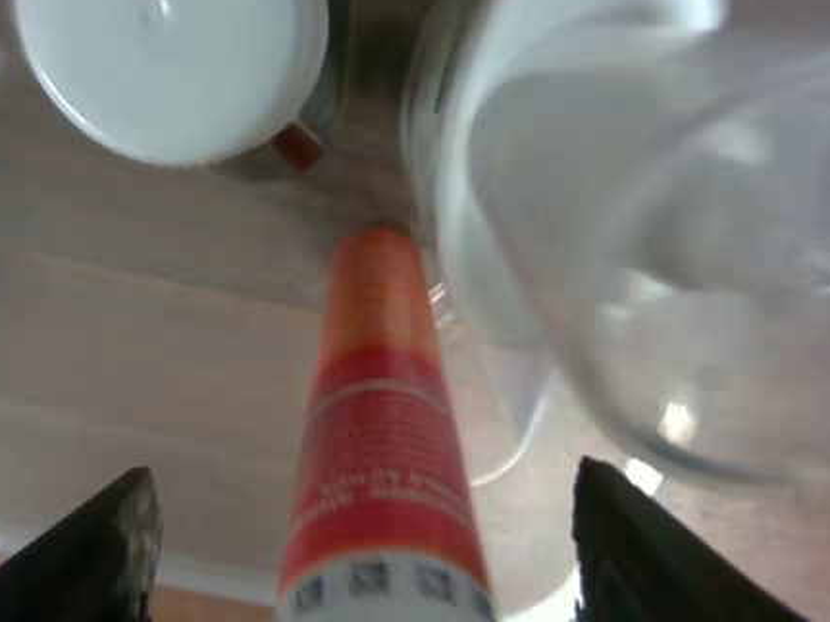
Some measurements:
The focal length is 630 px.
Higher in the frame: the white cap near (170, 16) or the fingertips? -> The white cap near (170, 16)
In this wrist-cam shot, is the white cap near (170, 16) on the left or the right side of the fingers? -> Left
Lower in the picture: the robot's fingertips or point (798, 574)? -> Point (798, 574)
